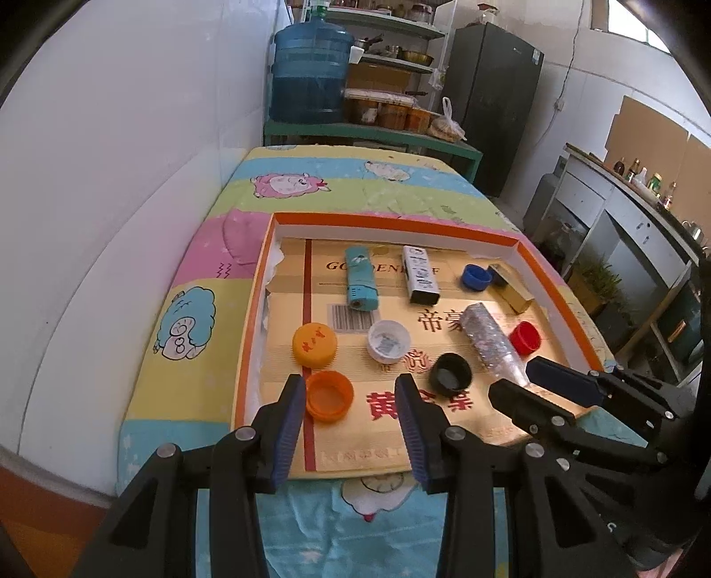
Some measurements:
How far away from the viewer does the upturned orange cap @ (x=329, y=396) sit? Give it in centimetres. 16.1
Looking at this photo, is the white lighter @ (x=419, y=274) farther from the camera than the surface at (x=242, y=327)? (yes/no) Yes.
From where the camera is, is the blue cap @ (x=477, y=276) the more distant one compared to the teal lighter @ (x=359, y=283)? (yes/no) Yes.
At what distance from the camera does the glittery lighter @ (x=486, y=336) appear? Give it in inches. 7.6
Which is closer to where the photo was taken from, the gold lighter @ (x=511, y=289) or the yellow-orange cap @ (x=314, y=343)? yellow-orange cap
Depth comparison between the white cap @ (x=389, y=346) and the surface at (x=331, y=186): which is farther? surface at (x=331, y=186)
